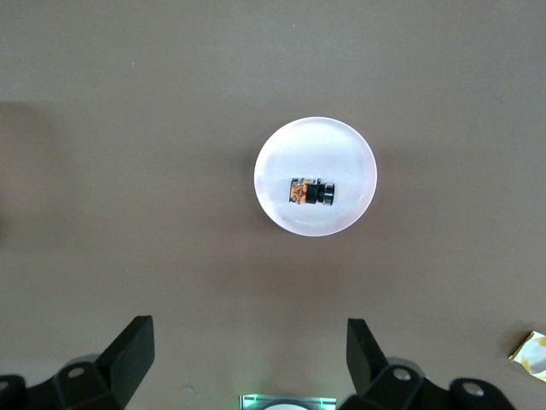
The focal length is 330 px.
[request] will need to grip the white plate at (313,147), how wide is it
Options: 18.5 cm | 84.4 cm | 30.7 cm | 50.9 cm
[reply] 18.5 cm
[request] What distance separates the white plate at (313,147) from the camera?
Options: 200.3 cm | 100.1 cm | 50.0 cm | 401.0 cm
[reply] 50.0 cm
